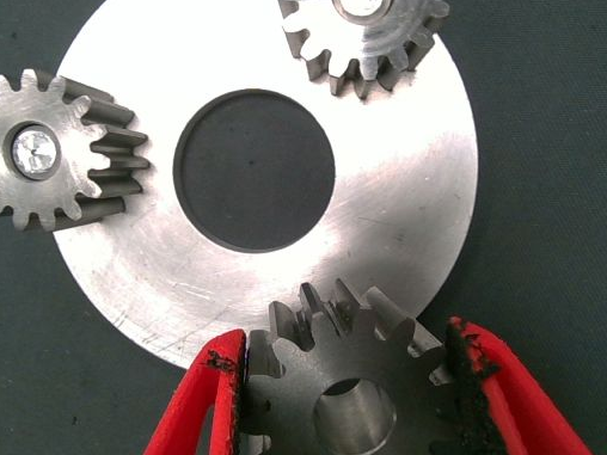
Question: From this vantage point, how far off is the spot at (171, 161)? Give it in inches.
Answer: 5.6 inches

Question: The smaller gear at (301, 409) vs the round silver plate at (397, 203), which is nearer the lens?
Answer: The smaller gear

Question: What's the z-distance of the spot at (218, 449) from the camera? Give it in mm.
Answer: 68 millimeters

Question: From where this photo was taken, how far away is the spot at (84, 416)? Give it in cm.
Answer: 15.8 centimeters

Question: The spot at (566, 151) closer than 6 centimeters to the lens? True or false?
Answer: False

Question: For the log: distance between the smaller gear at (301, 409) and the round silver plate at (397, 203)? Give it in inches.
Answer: 3.0 inches

